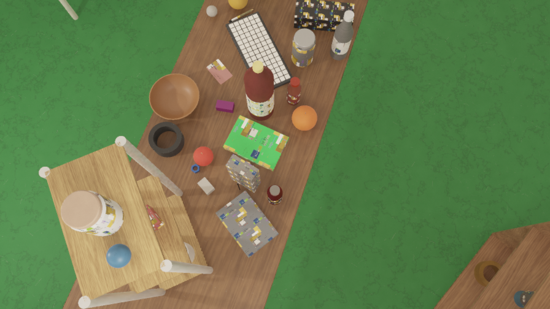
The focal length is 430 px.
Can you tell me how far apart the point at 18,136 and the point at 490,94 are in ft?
7.679

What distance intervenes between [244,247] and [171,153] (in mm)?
386

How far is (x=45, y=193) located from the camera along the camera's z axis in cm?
199.3

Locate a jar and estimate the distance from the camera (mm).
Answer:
(303, 47), 1377 mm

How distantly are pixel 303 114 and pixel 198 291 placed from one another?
2.102 ft

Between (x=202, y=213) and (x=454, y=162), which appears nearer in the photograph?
(x=202, y=213)

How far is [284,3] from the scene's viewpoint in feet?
5.175

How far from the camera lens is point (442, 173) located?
6.642ft

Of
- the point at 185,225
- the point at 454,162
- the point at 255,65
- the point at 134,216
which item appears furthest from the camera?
the point at 454,162

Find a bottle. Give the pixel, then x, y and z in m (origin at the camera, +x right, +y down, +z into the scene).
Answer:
[342, 37], at (0.219, -0.379, 1.374)

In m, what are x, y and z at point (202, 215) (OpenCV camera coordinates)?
(-0.230, 0.195, 1.359)

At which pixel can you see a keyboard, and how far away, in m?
(258, 46), 1.508 m

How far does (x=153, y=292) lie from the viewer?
1162mm

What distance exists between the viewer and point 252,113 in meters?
1.411

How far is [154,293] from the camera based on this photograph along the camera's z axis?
117.9cm

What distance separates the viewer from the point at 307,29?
139.0cm

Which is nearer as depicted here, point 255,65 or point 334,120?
point 255,65

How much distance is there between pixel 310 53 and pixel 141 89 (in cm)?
106.7

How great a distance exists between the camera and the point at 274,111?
1459 mm

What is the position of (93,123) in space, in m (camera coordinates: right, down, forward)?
(-0.890, -0.152, 2.090)
